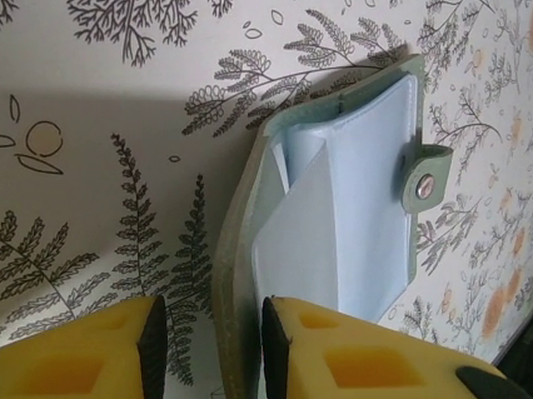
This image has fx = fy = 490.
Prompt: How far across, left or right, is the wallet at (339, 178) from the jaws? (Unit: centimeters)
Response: right 4.0

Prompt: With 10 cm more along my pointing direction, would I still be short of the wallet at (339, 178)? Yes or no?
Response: no

